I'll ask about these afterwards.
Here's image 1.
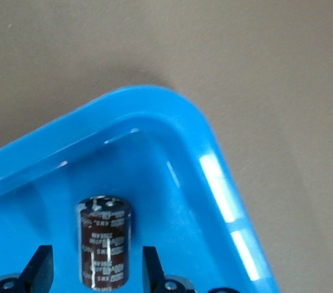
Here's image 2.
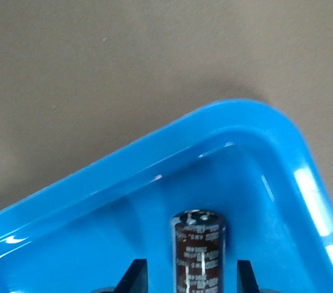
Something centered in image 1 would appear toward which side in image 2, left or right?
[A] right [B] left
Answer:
A
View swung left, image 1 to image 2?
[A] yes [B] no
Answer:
A
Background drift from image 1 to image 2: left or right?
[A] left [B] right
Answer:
B
